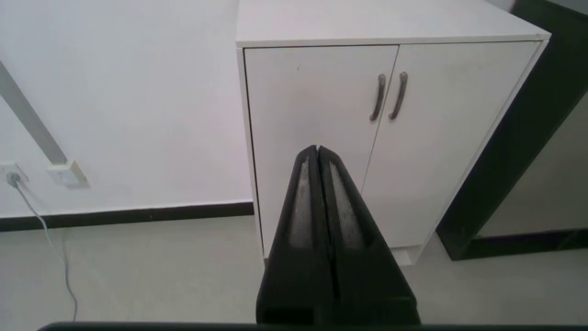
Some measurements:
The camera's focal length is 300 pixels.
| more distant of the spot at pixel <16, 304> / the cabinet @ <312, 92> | spot at pixel <16, 304> |
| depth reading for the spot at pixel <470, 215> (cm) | 97.3 |
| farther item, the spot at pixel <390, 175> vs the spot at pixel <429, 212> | spot at pixel <429, 212> |
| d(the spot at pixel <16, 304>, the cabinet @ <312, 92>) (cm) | 117.8 |
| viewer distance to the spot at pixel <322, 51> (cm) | 48.8 |
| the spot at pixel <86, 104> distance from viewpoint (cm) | 82.6 |
